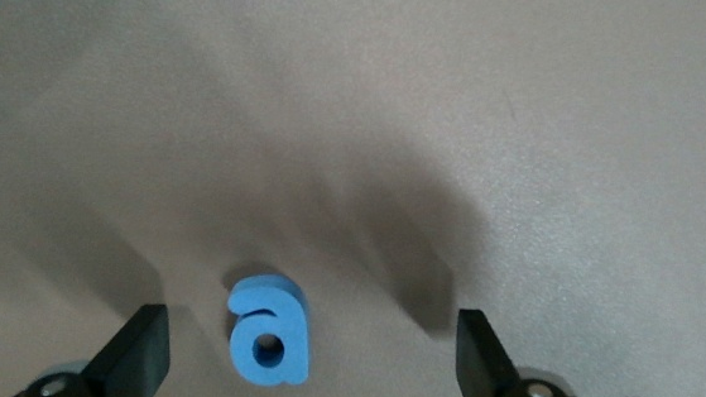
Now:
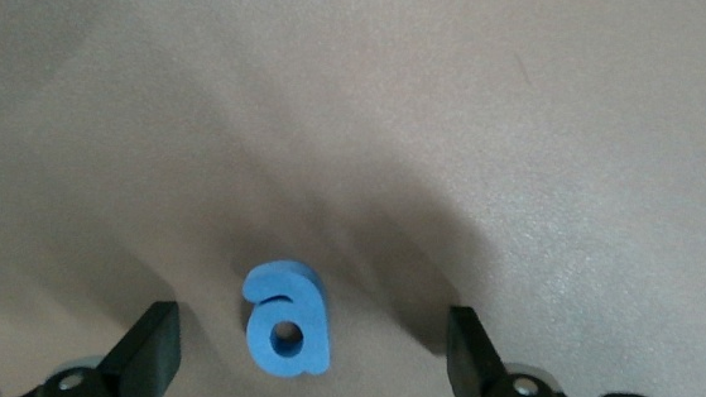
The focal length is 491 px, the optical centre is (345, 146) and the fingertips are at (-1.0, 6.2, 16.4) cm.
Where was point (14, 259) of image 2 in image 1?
[14, 244]
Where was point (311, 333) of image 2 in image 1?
[291, 346]
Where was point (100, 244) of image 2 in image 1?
[99, 234]
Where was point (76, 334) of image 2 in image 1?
[71, 320]
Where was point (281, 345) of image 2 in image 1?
[262, 355]
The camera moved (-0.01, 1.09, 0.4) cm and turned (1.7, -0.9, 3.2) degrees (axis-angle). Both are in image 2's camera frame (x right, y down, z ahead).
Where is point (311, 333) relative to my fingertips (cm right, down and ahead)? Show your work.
In image 1: (291, 346)
Lens distortion: small
Corrected for the turn = (291, 346) rotated by (-1.7, 0.9, -3.2) degrees = (310, 365)
Disparity in y = 365 - 333 = 32 px
Pixels from centre = 365 - 146 = 219 px
Depth = (focal length · move down - pixels from centre · move ahead) / disparity = (491 · 1.09 - 219 · 0.4) / 32 = (535.19 - 87.6) / 32 = 447.59 / 32 = 14.0 cm
Right of the camera = (x - centre x) · depth / focal length = (311 - 345) · 14.0 / 491 = -1.0 cm
Down from the camera = (y - centre y) · depth / focal length = (333 - 146) · 14.0 / 491 = 5.3 cm
Offset = (right, down, depth) - fingertips = (-1.0, 5.3, 14.0) - (-1.0, 6.2, 16.4) = (0.0, -0.9, -2.4) cm
Would the fingertips close on that exact spot? maybe
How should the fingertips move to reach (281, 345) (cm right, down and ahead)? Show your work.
In image 1: (262, 355)
Lens distortion: small
Corrected for the turn = (262, 355) rotated by (-1.7, 0.9, -3.2) degrees = (281, 376)
Disparity in y = 376 - 345 = 31 px
Pixels from centre = 376 - 146 = 230 px
Depth = (focal length · move down - pixels from centre · move ahead) / disparity = (491 · 1.09 - 230 · 0.4) / 31 = (535.19 - 92) / 31 = 443.19 / 31 = 14.3 cm
Right of the camera = (x - centre x) · depth / focal length = (281 - 345) · 14.3 / 491 = -1.9 cm
Down from the camera = (y - centre y) · depth / focal length = (345 - 146) · 14.3 / 491 = 5.8 cm
Offset = (right, down, depth) - fingertips = (-1.9, 5.8, 14.3) - (-1.0, 6.2, 16.4) = (-0.9, -0.4, -2.1) cm
Would the fingertips close on that exact spot? yes
